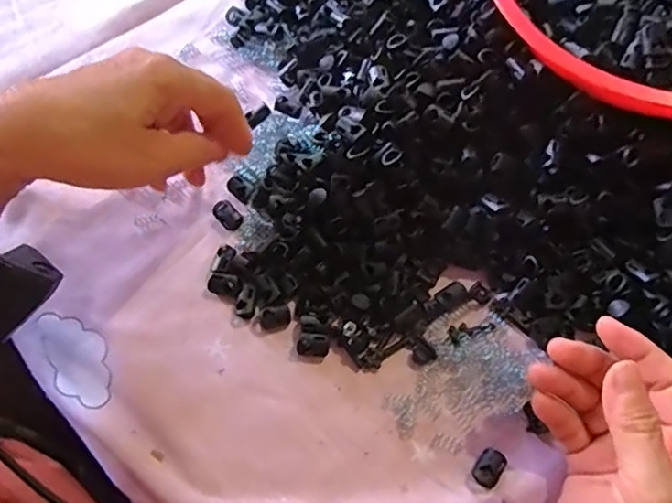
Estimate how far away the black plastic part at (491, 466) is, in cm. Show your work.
Edges: (498, 450), (479, 485)
True span ≈ 2.3 cm
Span in pixels = √((498 - 479)² + (485 - 450)²) = 40 px
Focal length ≈ 580 px
Depth = focal length × true span / span in pixels = 580 × 2.3 / 40 = 33.4 cm
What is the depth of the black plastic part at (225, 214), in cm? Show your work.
Edges: (216, 203), (238, 228)
True span ≈ 2.3 cm
Span in pixels = √((238 - 216)² + (228 - 203)²) = 33 px
Depth = focal length × true span / span in pixels = 580 × 2.3 / 33 = 40.4 cm
